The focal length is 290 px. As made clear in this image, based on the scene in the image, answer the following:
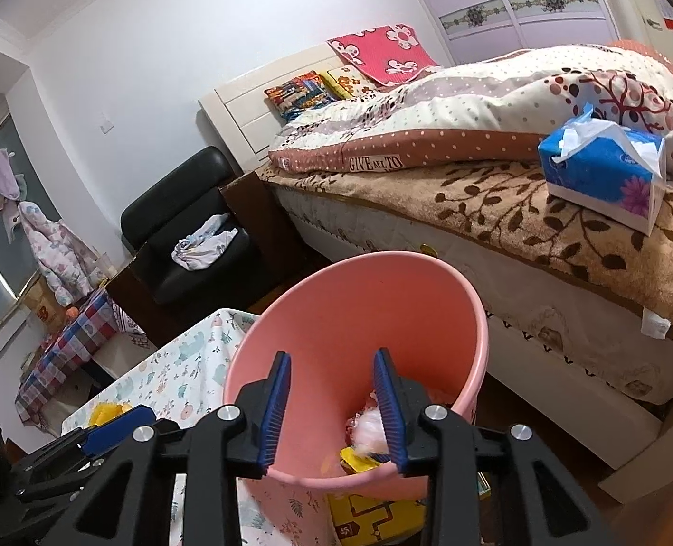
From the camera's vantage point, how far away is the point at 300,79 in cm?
158.0

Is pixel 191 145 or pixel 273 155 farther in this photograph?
pixel 191 145

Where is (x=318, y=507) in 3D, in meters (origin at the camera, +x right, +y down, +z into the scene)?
(-0.019, 0.263, 0.251)

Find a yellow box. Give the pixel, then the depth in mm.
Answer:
(378,516), 271 mm

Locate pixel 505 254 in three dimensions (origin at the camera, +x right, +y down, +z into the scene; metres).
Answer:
(0.201, -0.023, 0.308)

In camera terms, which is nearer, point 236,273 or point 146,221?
point 236,273

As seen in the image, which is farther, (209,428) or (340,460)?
(340,460)

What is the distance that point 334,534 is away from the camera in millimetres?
260

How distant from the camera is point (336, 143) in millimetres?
719

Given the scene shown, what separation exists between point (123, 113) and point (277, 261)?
1516 millimetres

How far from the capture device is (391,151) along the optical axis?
1.610 ft

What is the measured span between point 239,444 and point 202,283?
1.28 m

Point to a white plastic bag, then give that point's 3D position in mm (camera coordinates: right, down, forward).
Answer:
[371,428], at (42, 186, 313)

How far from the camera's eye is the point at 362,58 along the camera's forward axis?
5.615ft

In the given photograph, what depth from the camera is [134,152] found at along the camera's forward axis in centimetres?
146.2

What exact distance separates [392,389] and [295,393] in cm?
24.1

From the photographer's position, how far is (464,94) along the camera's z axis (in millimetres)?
391

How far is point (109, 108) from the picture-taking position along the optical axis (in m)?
1.27

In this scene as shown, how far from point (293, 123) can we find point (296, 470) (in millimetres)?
1540
